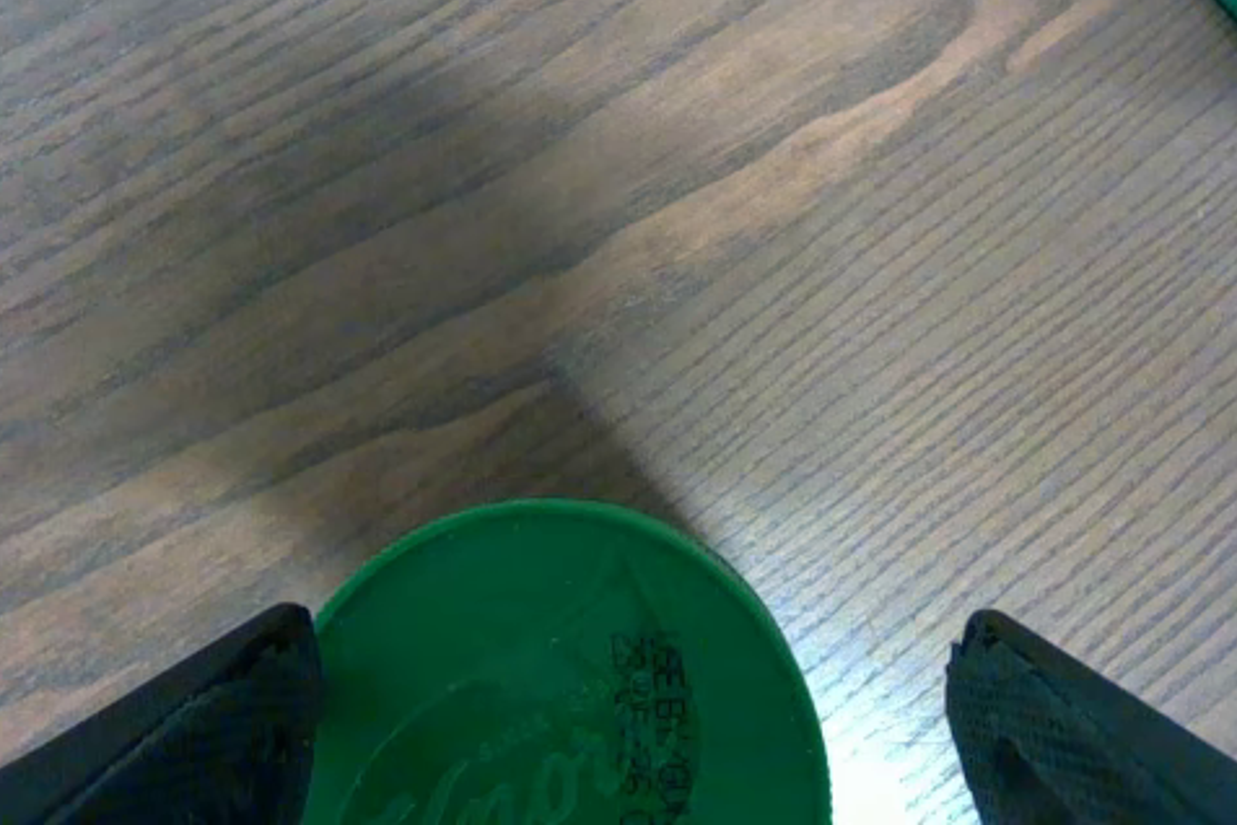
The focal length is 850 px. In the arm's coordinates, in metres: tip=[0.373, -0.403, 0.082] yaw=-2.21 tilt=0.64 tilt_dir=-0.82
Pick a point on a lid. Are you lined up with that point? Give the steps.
Lid: pixel (564, 678)
Where the gripper would land if lowered vertically: (617, 649)
Error right in the picture ≈ -0.006 m
Error up in the picture ≈ -0.003 m
Picture right, in the arm's axes = (cos(yaw), sin(yaw)) = (cos(-2.21), sin(-2.21)) = (-0.597, -0.803)
Picture up, in the arm's axes = (-sin(yaw), cos(yaw)) = (0.803, -0.597)
Move = error right × picture right + error up × picture up = -0.006 × (-0.597, -0.803) + (-0.003) × (0.803, -0.597) = (0.001, 0.007) m
Goal = tip + move = (0.373, -0.403) + (0.001, 0.007) = (0.374, -0.396) m
Length of the move = √(0.001² + 0.007²) = 0.007 m
Lined up (within 0.02 m)? 0.007 < 0.02, so yes
